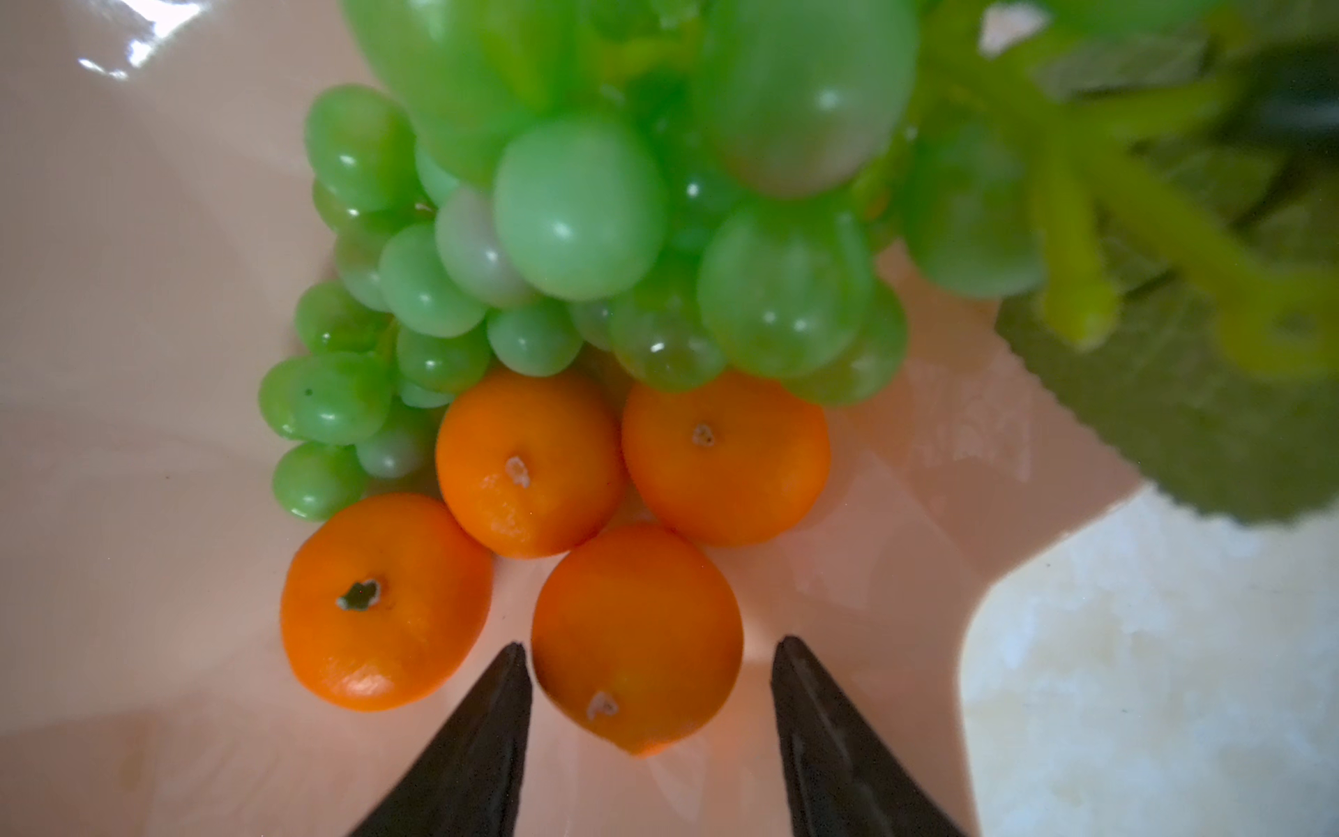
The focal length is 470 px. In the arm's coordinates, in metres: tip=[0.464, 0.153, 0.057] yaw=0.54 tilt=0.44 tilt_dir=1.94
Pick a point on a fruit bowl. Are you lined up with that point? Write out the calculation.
Fruit bowl: pixel (164, 730)
Spot straight below the gripper: (656, 672)
Offset right in the picture ≈ -0.105 m
Offset up in the picture ≈ -0.015 m
Picture right, in the arm's axes = (cos(yaw), sin(yaw)) = (cos(0.54), sin(0.54)) = (0.858, 0.514)
Picture up, in the arm's axes = (-sin(yaw), cos(yaw)) = (-0.514, 0.858)
Move = offset right × picture right + offset up × picture up = -0.105 × (0.858, 0.514) + (-0.015) × (-0.514, 0.858) = (-0.082, -0.067) m
Goal = tip + move = (0.464, 0.153) + (-0.082, -0.067) = (0.382, 0.086) m
Distance to move = √((-0.082)² + (-0.067)²) = 0.106 m
Lined up (within 0.02 m)? 0.106 ≥ 0.02, so no
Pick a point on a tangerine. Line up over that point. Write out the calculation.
Tangerine: pixel (388, 588)
Spot straight below the gripper: (656, 672)
Offset right in the picture ≈ -0.057 m
Offset up in the picture ≈ 0.014 m
Picture right, in the arm's axes = (cos(yaw), sin(yaw)) = (cos(0.54), sin(0.54)) = (0.858, 0.514)
Picture up, in the arm's axes = (-sin(yaw), cos(yaw)) = (-0.514, 0.858)
Move = offset right × picture right + offset up × picture up = -0.057 × (0.858, 0.514) + 0.014 × (-0.514, 0.858) = (-0.056, -0.017) m
Goal = tip + move = (0.464, 0.153) + (-0.056, -0.017) = (0.408, 0.136) m
Distance to move = √((-0.056)² + (-0.017)²) = 0.059 m
Lined up to begin with (within 0.02 m)? 0.059 ≥ 0.02, so no
